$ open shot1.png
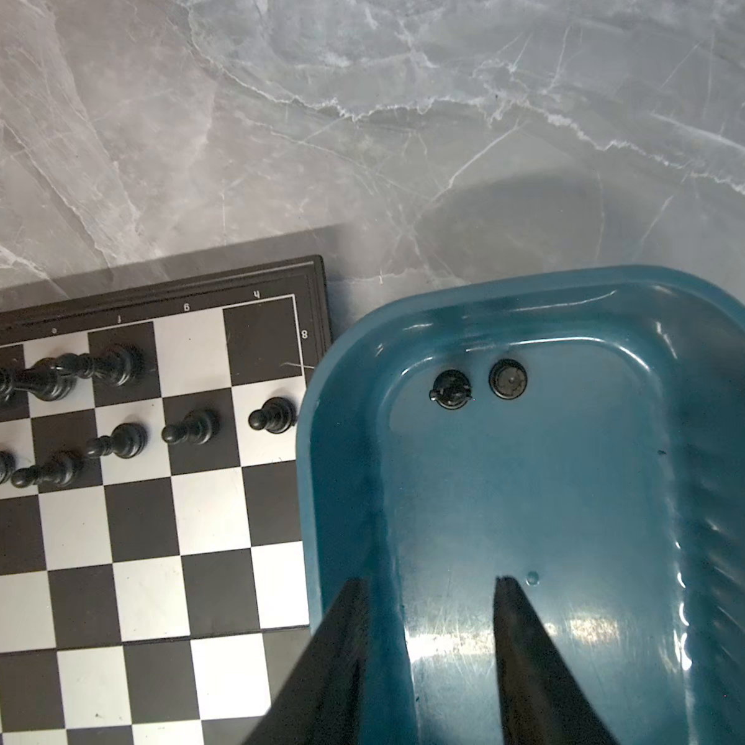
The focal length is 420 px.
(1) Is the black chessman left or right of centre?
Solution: left
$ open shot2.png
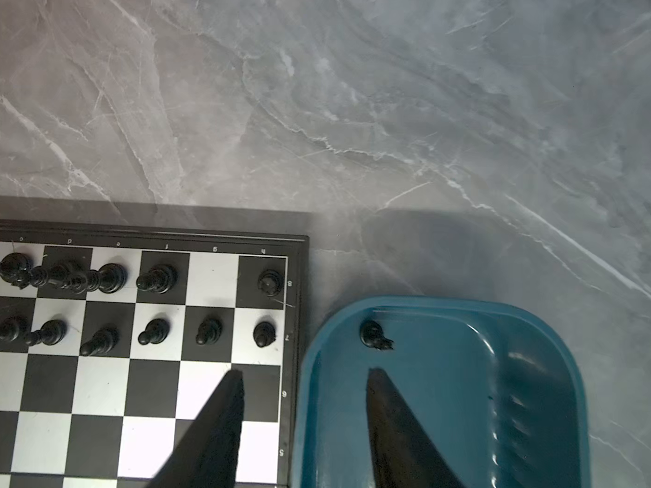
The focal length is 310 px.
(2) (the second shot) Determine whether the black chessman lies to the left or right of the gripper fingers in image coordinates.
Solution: left
